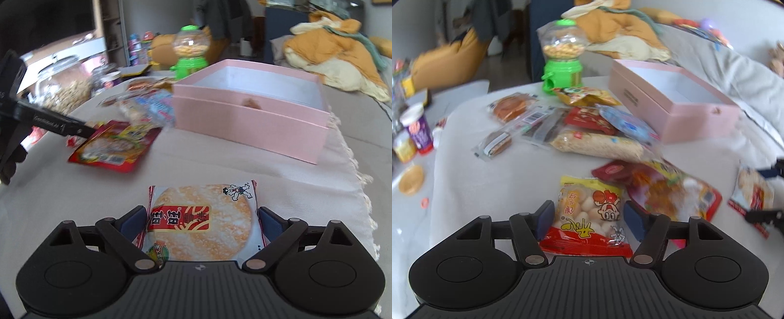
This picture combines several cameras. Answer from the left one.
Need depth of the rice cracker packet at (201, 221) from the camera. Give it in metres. roughly 0.116 m
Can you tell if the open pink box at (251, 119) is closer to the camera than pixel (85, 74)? yes
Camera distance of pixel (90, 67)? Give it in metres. roughly 1.856 m
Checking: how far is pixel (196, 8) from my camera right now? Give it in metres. roughly 3.949 m
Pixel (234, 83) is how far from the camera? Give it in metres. roughly 0.378 m
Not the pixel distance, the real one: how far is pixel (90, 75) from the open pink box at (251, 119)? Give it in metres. roughly 0.819 m
